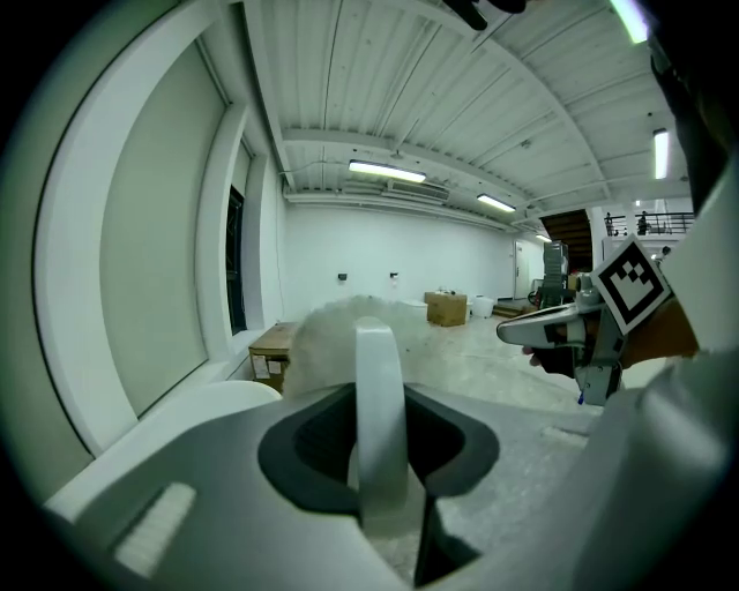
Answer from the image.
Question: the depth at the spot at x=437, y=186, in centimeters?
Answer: ~250.8 centimeters

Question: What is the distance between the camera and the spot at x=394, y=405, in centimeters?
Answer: ~7.6 centimeters

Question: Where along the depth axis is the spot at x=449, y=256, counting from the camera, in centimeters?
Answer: ~363.7 centimeters

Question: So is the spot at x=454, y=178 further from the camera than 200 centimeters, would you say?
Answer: Yes

